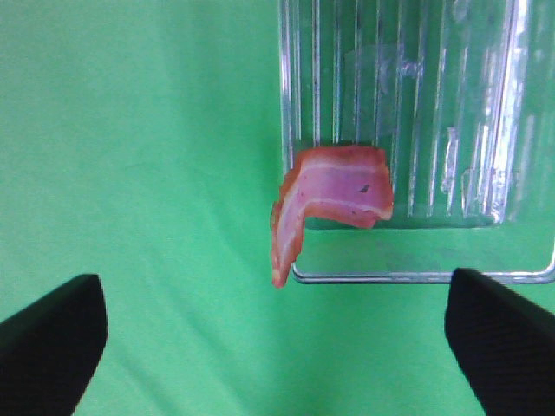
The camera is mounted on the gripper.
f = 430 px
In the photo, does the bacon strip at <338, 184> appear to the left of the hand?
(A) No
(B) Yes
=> A
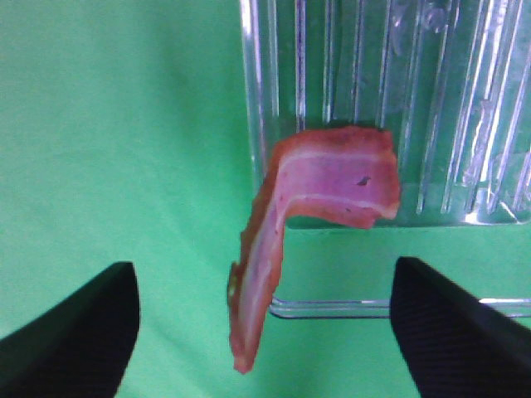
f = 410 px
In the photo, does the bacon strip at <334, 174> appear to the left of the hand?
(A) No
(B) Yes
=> A
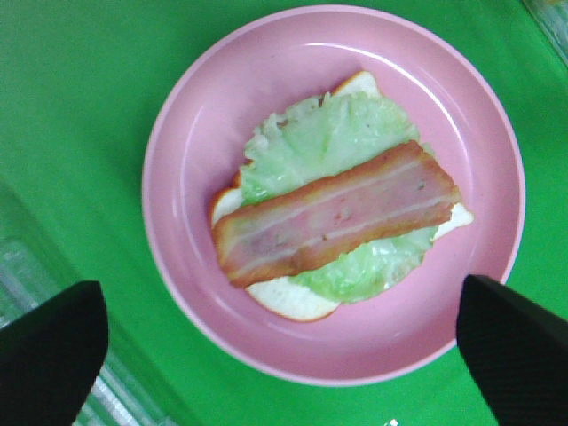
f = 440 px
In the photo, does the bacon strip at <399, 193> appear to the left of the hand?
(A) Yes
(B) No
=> B
